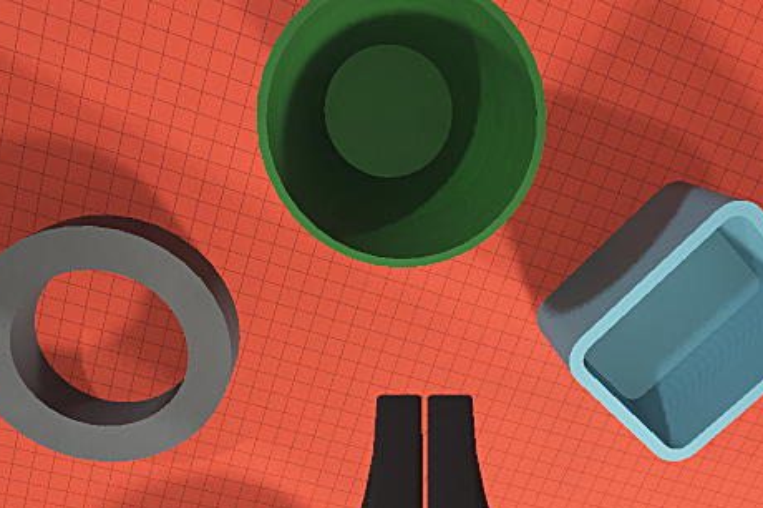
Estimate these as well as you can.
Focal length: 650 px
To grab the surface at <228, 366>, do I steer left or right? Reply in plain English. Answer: It's left for the surface at <228, 366>.
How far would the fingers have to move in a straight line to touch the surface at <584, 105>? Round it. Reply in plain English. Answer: Looks like 23 cm.
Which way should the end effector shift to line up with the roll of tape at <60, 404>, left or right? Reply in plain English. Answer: The answer is left.
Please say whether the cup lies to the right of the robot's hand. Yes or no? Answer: No.
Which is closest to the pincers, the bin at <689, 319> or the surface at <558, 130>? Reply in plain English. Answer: That's the surface at <558, 130>.
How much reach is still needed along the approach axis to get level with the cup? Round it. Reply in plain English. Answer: Still 20 cm.
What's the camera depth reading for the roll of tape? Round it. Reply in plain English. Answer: The roll of tape sits about 30 cm away.
